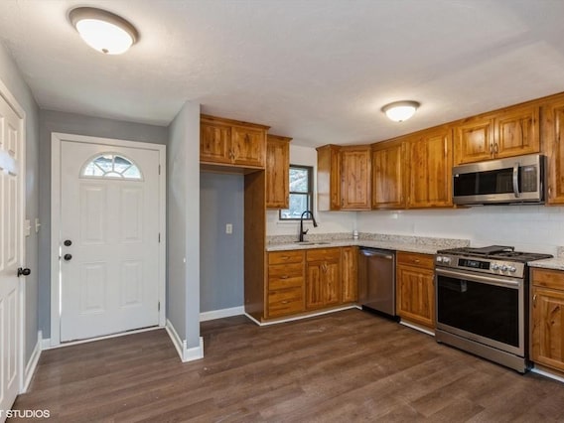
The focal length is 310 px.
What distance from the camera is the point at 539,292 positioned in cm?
251

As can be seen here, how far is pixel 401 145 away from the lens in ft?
13.3

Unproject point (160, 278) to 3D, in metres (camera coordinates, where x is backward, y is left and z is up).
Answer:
(-3.62, 1.44, -0.79)

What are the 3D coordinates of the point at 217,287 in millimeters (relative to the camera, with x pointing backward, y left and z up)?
(-4005, 836, -994)

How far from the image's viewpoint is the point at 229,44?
190cm

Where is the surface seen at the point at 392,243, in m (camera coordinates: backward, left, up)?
(-4.37, -1.59, -0.46)

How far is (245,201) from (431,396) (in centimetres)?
291

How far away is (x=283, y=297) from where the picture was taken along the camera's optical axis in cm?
380

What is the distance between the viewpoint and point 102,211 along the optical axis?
3331 millimetres

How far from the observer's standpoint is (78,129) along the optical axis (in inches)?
127

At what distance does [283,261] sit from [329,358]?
50.5 inches

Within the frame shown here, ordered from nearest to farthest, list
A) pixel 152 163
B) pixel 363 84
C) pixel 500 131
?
1. pixel 363 84
2. pixel 500 131
3. pixel 152 163

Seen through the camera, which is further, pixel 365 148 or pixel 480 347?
pixel 365 148

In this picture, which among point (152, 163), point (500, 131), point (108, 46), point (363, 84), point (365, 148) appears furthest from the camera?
point (365, 148)

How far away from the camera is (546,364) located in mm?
2484

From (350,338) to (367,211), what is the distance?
2.23m

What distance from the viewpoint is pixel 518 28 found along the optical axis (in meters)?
1.72

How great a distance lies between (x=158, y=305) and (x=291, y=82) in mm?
2879

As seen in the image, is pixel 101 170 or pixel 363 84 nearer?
pixel 363 84

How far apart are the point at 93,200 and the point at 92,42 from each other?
2030 mm

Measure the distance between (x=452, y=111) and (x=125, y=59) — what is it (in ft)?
9.79

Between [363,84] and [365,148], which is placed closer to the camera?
[363,84]

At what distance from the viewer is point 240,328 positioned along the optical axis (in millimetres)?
3620
